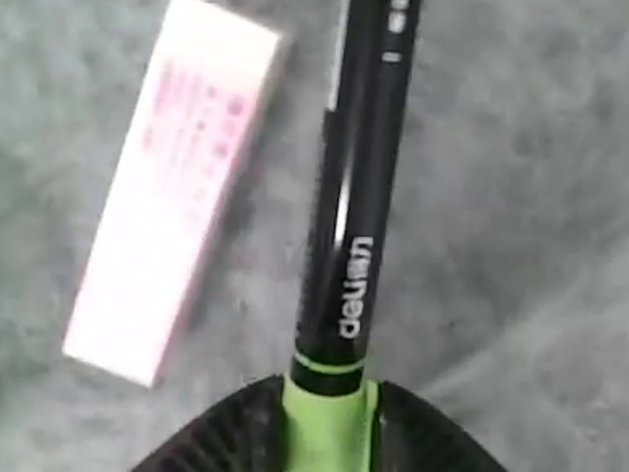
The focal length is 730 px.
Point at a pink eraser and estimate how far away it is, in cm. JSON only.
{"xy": [175, 182], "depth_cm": 11.1}
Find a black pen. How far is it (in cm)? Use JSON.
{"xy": [370, 112], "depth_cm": 10.0}
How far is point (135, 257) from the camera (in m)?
0.116
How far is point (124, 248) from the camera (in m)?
0.116
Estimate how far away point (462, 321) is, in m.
0.131
